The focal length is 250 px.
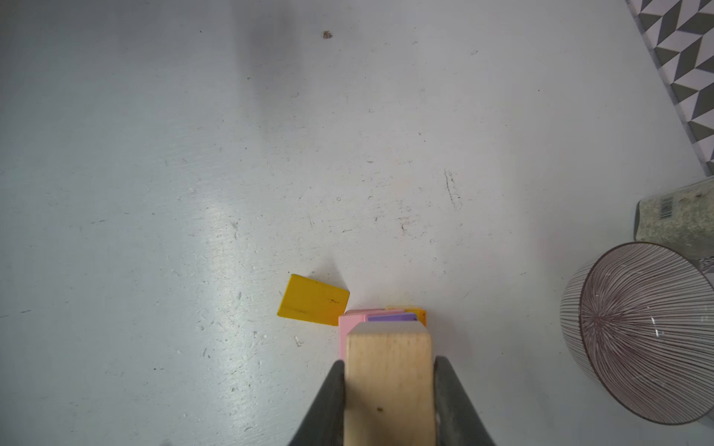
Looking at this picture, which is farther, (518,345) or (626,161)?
(626,161)

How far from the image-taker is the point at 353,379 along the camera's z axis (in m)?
0.08

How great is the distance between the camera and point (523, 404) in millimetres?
210

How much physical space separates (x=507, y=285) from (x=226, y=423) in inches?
10.11

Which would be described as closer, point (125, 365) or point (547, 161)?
point (125, 365)

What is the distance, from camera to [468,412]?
0.07 metres

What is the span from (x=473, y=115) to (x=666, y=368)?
258 millimetres

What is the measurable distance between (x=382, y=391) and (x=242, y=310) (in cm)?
17.5

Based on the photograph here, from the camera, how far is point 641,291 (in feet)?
0.66

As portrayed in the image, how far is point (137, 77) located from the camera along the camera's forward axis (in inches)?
9.75

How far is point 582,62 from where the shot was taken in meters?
0.29

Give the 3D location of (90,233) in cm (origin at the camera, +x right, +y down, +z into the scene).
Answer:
(-25.3, -0.2, 21.4)

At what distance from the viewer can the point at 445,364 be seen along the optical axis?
8.5 centimetres

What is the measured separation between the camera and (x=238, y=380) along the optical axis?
0.651ft

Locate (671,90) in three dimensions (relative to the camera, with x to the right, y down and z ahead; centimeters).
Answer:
(34.6, -16.8, 29.9)

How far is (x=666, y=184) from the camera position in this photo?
26.6cm

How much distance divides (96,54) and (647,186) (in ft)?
1.90

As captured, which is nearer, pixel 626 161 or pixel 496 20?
pixel 626 161

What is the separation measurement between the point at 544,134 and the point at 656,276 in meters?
0.16

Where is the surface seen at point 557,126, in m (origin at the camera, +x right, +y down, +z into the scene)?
(0.188, -0.113, 0.271)

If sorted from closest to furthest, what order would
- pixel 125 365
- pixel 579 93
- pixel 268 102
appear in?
pixel 125 365 < pixel 268 102 < pixel 579 93

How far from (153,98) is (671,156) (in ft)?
1.80

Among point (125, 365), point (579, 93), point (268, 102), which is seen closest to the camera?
point (125, 365)
